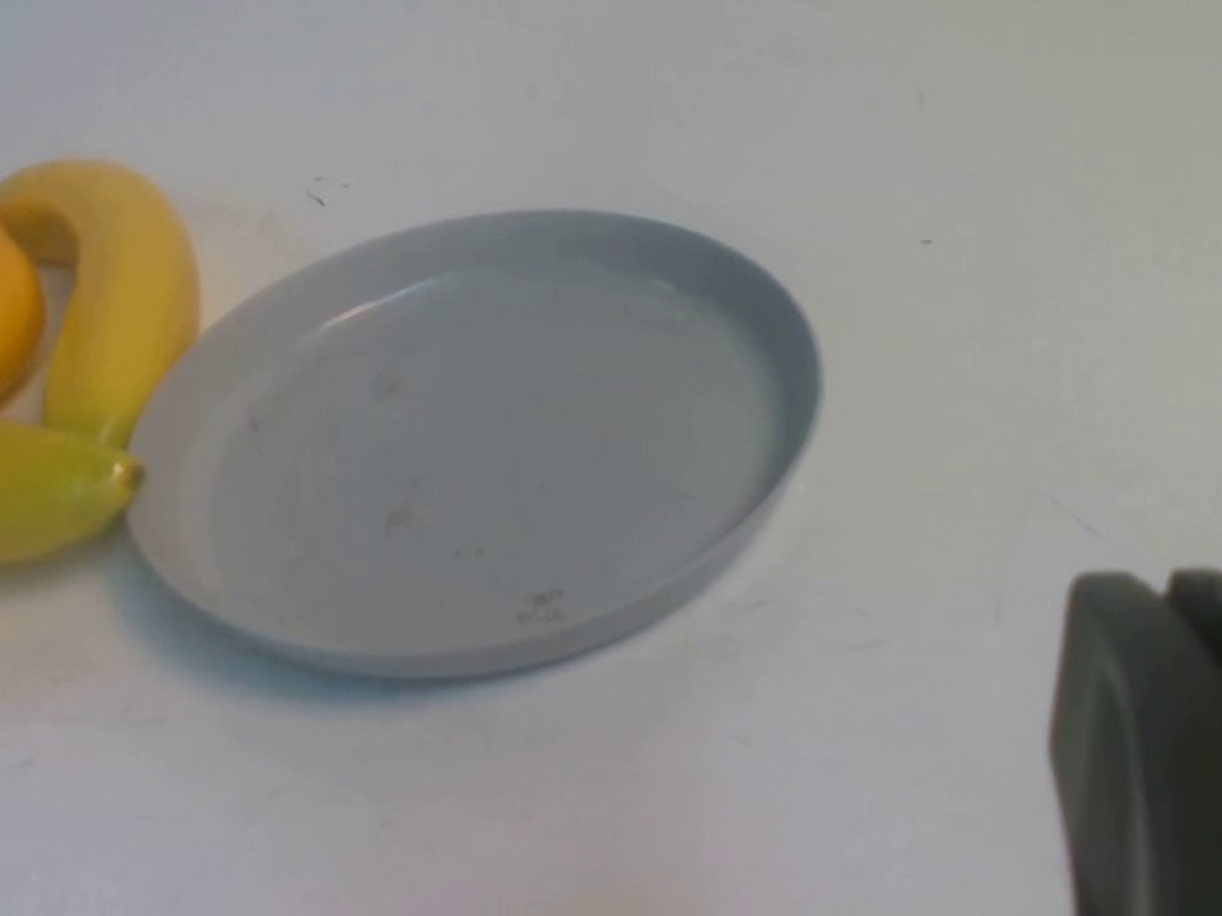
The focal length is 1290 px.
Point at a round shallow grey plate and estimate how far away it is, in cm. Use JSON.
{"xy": [474, 443], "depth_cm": 36.4}
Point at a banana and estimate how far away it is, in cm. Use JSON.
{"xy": [64, 485], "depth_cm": 32.5}
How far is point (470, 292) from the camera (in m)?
0.418
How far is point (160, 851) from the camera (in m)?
0.274
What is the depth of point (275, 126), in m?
0.541
